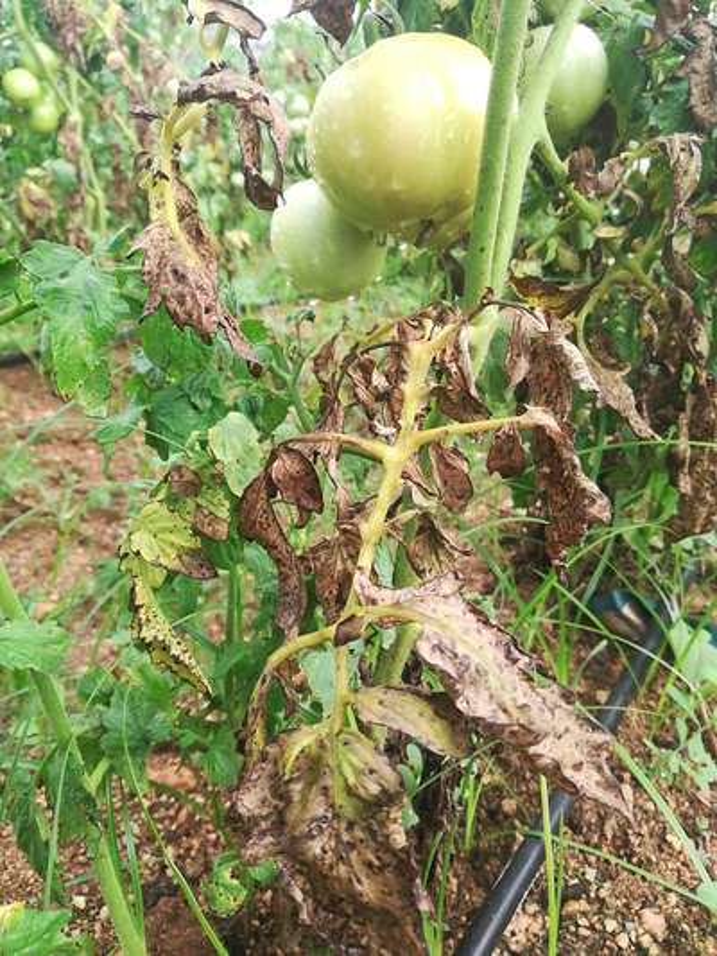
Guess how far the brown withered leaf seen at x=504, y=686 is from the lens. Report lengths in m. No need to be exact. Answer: approx. 0.41 metres
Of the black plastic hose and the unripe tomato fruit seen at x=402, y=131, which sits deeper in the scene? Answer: the black plastic hose
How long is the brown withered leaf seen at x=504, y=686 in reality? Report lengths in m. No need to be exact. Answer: approx. 0.10 metres
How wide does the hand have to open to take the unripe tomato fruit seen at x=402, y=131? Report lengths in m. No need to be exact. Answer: approx. 0.07 metres
